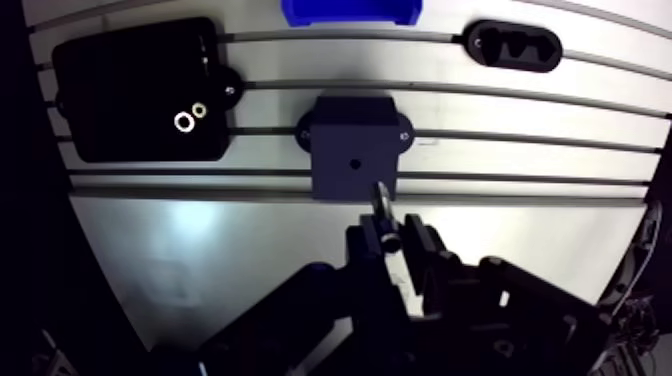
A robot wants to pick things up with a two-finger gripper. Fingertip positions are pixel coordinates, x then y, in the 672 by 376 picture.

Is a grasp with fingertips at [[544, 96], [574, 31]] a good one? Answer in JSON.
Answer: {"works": false, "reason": "slips"}

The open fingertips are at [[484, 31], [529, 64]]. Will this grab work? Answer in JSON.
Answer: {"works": false, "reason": "finger_hits_object"}

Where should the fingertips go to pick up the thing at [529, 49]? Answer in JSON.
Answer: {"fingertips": [[513, 79], [519, 19]]}

